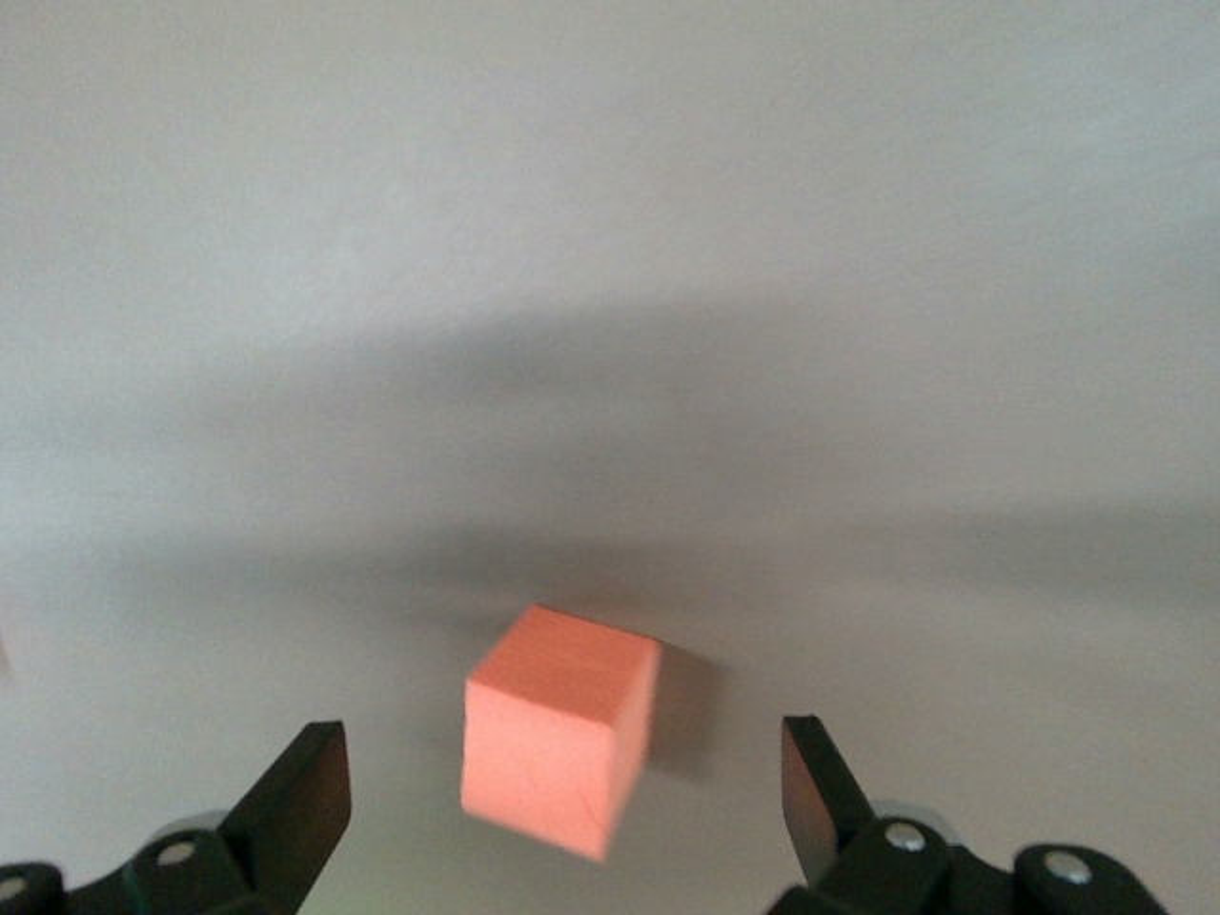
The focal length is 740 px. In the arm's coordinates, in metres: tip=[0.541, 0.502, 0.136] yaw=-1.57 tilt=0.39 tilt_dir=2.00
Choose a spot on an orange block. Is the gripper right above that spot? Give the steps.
Orange block: at (561, 748)
Where the gripper would land: (706, 522)
Offset right in the image ≈ -0.035 m
Offset up in the image ≈ -0.064 m
Image right, in the arm's axes = (cos(yaw), sin(yaw)) = (cos(-1.57), sin(-1.57)) = (0.001, -1.000)
Image up, in the arm's axes = (-sin(yaw), cos(yaw)) = (1.000, 0.001)
Move = offset right × image right + offset up × image up = -0.035 × (0.001, -1.000) + (-0.064) × (1.000, 0.001) = (-0.064, 0.035) m
Target = tip + move = (0.541, 0.502) + (-0.064, 0.035) = (0.477, 0.537) m
Distance to move = √((-0.064)² + 0.035²) = 0.073 m
Lined up (within 0.02 m)? 0.073 ≥ 0.02, so no
